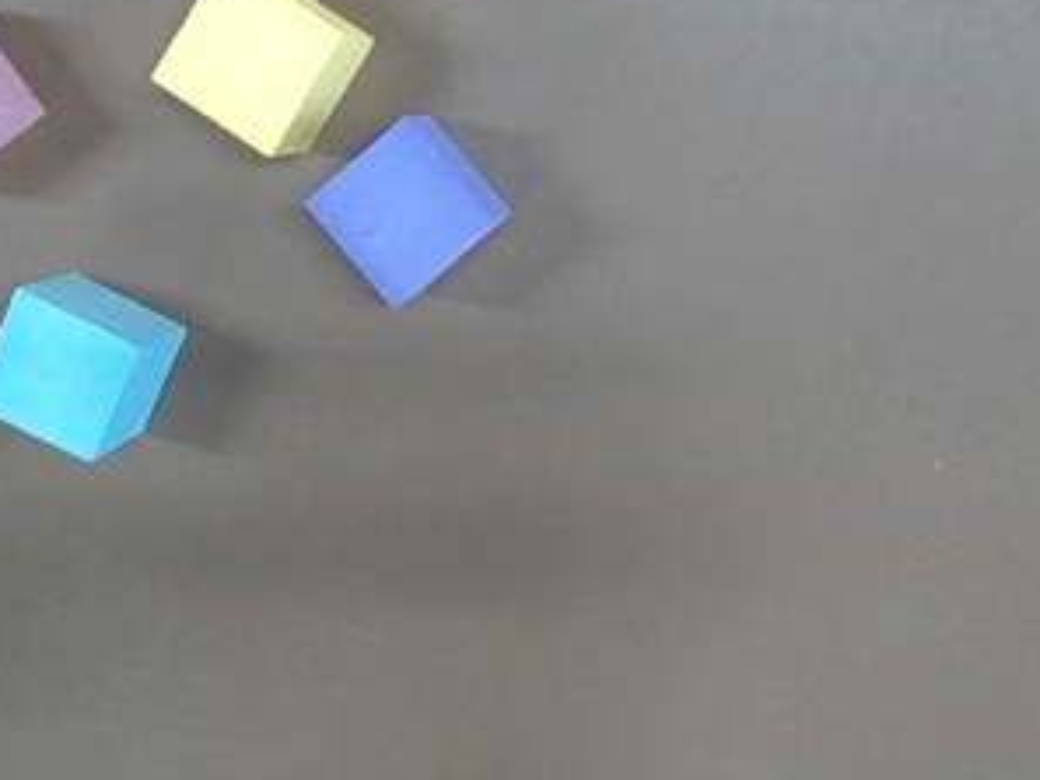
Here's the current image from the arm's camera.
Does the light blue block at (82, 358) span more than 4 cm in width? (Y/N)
Y
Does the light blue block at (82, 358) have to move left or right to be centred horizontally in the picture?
Right
